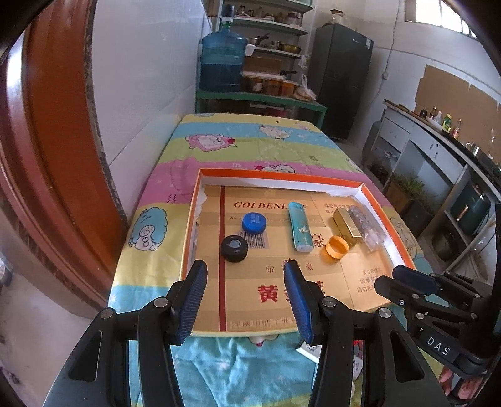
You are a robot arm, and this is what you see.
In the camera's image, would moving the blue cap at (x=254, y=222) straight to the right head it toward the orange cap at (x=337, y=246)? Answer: yes
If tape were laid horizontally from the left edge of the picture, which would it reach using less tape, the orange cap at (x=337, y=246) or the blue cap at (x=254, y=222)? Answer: the blue cap
